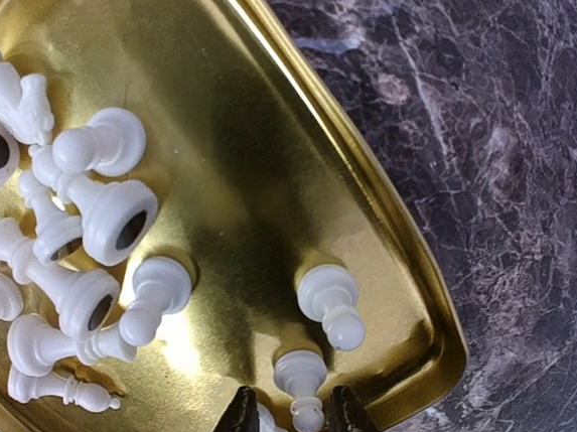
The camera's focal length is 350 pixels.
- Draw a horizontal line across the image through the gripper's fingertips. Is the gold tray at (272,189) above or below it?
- above
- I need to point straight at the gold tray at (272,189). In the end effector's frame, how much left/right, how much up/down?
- left 0.5 cm; up 6.0 cm
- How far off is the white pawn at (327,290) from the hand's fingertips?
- ~3.9 cm
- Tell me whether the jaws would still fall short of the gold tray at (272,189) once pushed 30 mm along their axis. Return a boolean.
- false
